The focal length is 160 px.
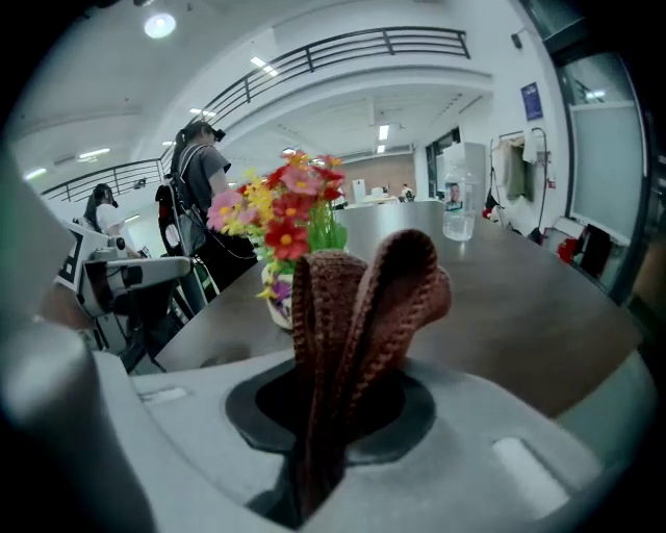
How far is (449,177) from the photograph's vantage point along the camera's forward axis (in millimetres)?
291

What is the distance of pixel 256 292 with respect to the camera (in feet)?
0.950

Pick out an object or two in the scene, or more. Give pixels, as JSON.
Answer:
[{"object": "cloth", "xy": [354, 311]}]
